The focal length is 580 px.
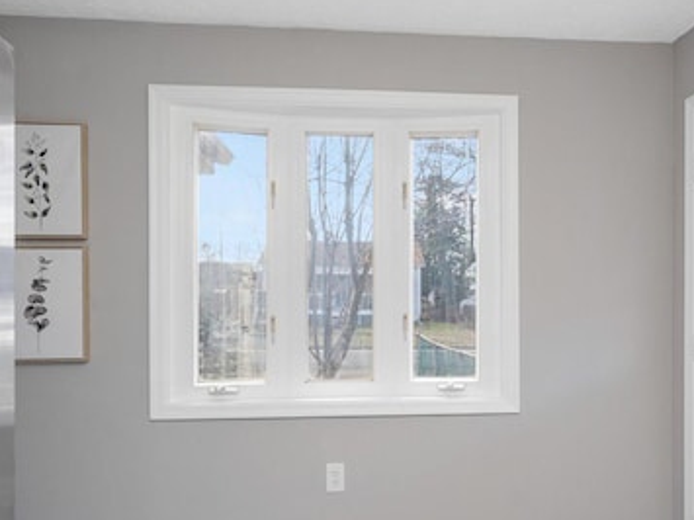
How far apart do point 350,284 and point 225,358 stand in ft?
2.14

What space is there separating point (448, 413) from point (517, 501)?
1.64 feet

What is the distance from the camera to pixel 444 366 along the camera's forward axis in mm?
2616

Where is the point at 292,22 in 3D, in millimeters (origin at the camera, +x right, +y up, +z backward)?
(-216, 997, -2551)

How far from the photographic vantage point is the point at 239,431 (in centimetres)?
250

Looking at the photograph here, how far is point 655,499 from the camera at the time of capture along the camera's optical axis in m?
2.42

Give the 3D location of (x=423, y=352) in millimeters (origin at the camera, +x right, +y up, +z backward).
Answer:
(362, -433, -2625)

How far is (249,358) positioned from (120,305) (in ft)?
1.90

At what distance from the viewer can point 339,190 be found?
268 cm

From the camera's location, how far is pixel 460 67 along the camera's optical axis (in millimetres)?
2580

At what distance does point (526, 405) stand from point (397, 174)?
1.20 m

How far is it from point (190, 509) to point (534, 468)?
1.50 m

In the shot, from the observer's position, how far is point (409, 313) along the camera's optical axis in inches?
103

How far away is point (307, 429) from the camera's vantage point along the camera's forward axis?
250cm

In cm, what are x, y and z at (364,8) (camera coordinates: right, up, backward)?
(8, 101, -241)

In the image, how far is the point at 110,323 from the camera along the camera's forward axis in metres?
2.53

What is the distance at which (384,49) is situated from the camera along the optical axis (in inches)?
102

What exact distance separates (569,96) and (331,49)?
1.08 metres
